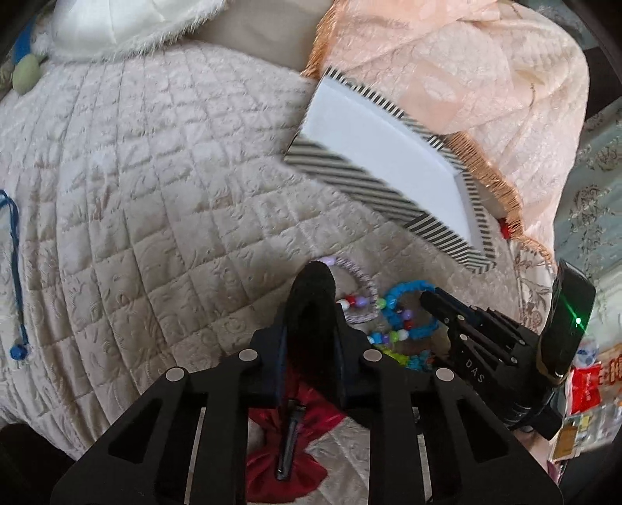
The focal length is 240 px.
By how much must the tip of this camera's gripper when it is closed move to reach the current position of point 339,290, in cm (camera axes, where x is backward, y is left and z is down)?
(-5.1, -2.5, -0.7)

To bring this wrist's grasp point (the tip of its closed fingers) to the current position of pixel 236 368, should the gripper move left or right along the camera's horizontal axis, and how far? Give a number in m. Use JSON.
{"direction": "left", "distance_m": 0.023}

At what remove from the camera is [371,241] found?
0.221 m

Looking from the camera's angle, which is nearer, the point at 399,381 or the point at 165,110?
the point at 399,381

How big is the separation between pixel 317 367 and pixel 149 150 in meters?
0.202

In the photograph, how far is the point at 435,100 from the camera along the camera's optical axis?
0.300m

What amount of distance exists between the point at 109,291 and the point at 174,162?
111 mm

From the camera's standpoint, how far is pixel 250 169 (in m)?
0.191

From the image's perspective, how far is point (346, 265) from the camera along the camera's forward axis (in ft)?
0.637

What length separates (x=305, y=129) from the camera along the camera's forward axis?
238mm

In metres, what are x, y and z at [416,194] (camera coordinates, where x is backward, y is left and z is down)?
(-0.291, -0.146, -0.081)

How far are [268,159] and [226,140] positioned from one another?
0.044 metres

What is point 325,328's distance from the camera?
0.105 m

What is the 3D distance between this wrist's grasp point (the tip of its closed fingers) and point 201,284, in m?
0.068

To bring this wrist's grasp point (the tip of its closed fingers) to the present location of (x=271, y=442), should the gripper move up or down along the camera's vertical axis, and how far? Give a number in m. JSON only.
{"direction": "down", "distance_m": 0.074}

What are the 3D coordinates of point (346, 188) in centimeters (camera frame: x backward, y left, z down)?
(-22.1, -3.7, -6.3)

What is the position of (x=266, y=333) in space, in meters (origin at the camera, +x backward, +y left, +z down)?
(-0.094, 0.017, 0.032)

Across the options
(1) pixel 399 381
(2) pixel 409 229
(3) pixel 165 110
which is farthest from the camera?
(2) pixel 409 229

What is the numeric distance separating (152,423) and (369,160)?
30.1 cm

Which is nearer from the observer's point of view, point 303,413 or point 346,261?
point 303,413

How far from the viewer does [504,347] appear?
0.474ft

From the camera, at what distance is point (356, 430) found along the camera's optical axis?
0.139m

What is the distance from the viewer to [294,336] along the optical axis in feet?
0.346

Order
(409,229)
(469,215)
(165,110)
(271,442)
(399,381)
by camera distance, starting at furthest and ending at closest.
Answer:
(469,215), (409,229), (165,110), (271,442), (399,381)

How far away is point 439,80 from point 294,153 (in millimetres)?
318

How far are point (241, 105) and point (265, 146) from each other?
0.234 feet
